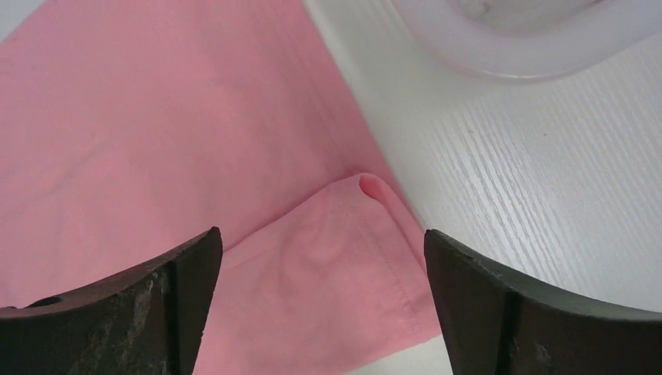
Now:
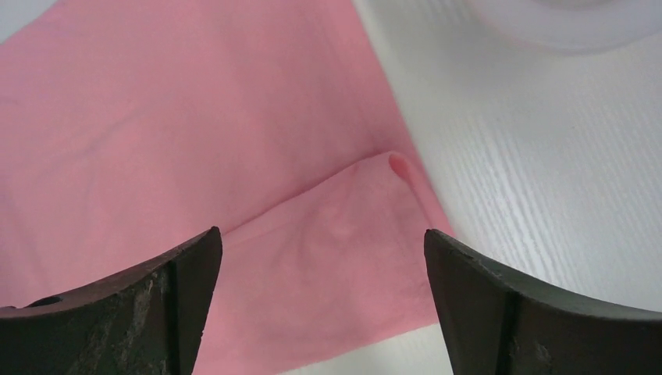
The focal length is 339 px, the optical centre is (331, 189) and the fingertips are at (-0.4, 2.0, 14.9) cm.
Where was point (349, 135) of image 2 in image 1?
[319, 157]
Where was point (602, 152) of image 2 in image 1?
[576, 157]
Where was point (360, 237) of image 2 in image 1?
[340, 259]
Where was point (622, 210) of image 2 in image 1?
[601, 214]
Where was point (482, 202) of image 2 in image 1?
[461, 216]
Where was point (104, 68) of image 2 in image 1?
[63, 102]
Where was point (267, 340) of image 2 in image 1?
[256, 369]
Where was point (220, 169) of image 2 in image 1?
[191, 198]
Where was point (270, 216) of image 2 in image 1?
[247, 244]
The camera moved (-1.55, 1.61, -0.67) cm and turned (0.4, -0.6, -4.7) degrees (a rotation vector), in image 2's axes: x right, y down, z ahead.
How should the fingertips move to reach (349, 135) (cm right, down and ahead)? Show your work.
Same point in image 1: (319, 157)
Lens distortion: small
Without the rotation = (319, 157) rotated by (-0.4, 0.6, 4.7) degrees = (325, 159)
Parallax in x = 325 - 349 = -24 px
Pixels from centre = 325 - 331 = -6 px
Depth = (focal length × move right - pixels from centre × move ahead) / parallax = (339 × (-1.55) - (-6) × (-0.67)) / (-24) = (-525.45 - 4.02) / (-24) = -529.47 / (-24) = 22.1 cm
Right of the camera = (x - centre x) × depth / focal length = (349 - 331) × 22.1 / 339 = 1.2 cm
Down from the camera = (y - centre y) × depth / focal length = (135 - 189) × 22.1 / 339 = -3.5 cm
From the fingertips = (right, down, depth) - fingertips = (1.2, -3.5, 22.1) - (-0.4, 2.0, 14.9) = (1.6, -5.5, 7.2) cm
Between the fingers? no
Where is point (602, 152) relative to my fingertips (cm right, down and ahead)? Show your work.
Same point in image 1: (576, 157)
Lens distortion: small
Without the rotation = (576, 157) rotated by (-0.4, 0.6, 4.7) degrees = (583, 180)
Parallax in y = 180 - 152 = 28 px
Pixels from centre = 180 - 189 = -9 px
Depth = (focal length × move down - pixels from centre × move ahead) / parallax = (339 × 1.61 - (-9) × (-0.67)) / 28 = (545.79 - 6.03) / 28 = 539.76 / 28 = 19.3 cm
Right of the camera ≈ 15.7 cm
Down from the camera ≈ -2.1 cm
From the fingertips = (right, down, depth) - fingertips = (15.7, -2.1, 19.3) - (-0.4, 2.0, 14.9) = (16.1, -4.1, 4.4) cm
Between the fingers? no
